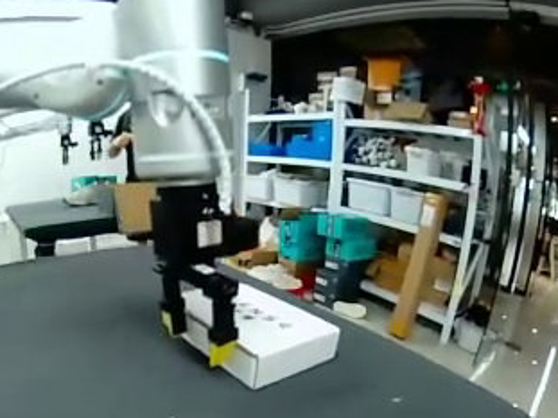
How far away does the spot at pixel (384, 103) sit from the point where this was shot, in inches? Estimated at 107.5in.
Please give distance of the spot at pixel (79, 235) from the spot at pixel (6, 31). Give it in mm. Best guess: 2510mm.
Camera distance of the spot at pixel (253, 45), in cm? The camera is 398.1cm from the spot at pixel (253, 45).
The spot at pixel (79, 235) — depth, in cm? 138.4cm.
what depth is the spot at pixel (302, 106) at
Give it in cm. 344.9cm, roughly.
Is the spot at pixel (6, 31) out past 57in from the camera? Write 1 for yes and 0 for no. 1
